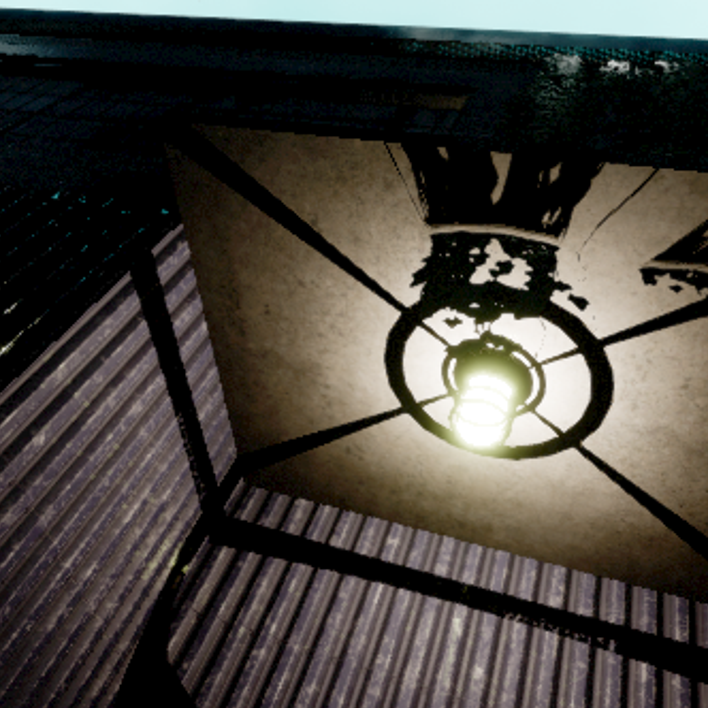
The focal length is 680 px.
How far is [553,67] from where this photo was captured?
14.6ft

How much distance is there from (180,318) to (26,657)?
1656 millimetres

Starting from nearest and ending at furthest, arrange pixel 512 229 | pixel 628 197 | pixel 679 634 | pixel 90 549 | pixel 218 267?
1. pixel 628 197
2. pixel 512 229
3. pixel 90 549
4. pixel 218 267
5. pixel 679 634

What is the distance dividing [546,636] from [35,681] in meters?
2.55

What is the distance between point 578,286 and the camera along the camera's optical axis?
284 centimetres

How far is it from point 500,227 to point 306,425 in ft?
5.81

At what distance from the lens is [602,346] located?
2.98 meters

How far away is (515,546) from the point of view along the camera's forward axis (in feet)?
13.3

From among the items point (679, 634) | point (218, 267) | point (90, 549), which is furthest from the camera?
point (679, 634)

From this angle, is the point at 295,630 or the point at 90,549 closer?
the point at 90,549

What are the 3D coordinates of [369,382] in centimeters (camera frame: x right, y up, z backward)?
(9, -15, -360)

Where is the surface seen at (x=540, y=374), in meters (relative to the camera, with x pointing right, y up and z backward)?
(0.87, -0.10, -3.19)

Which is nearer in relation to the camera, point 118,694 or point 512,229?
point 512,229

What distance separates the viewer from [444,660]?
3635 millimetres

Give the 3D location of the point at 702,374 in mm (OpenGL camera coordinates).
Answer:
(1482, -87, -2897)

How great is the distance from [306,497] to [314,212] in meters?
2.14

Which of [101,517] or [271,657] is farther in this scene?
[271,657]

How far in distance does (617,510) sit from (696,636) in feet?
2.77

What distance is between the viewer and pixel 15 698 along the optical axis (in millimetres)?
2801

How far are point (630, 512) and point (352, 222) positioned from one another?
2.09 meters

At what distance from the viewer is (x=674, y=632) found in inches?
145

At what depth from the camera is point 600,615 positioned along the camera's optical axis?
12.4 feet

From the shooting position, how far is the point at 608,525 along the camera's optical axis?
3.67 meters
